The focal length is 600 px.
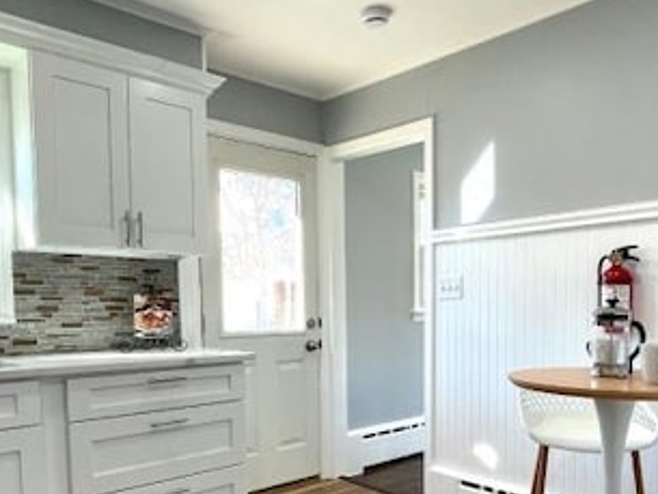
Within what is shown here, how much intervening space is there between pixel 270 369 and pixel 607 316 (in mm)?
2257

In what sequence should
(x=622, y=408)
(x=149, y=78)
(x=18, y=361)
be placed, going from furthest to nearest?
1. (x=149, y=78)
2. (x=18, y=361)
3. (x=622, y=408)

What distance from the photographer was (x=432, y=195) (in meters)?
3.17

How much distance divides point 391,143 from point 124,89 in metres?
1.40

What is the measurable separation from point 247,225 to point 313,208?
1.56ft

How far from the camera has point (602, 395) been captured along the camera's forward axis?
4.55 feet

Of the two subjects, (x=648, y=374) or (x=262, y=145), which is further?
(x=262, y=145)

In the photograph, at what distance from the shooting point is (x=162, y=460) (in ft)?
7.90

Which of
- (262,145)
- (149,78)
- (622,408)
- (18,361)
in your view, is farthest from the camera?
(262,145)

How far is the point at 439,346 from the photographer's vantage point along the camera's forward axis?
3100 mm

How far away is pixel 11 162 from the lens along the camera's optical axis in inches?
109

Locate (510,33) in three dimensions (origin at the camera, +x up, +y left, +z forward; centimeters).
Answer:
(95, -85, 291)

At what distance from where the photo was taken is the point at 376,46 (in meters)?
3.24

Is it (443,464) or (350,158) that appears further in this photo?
(350,158)

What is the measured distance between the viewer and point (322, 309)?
3.80 metres

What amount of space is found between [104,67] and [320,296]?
172cm

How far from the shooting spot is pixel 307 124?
12.8 feet

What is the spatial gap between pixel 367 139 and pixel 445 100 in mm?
573

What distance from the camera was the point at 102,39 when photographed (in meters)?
2.89

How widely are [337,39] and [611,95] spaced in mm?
1351

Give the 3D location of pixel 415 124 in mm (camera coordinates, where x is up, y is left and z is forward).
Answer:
(620, -473, 3312)

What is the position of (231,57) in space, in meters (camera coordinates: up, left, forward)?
(0.96, 0.49, 3.46)

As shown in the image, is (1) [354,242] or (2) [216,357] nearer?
(2) [216,357]
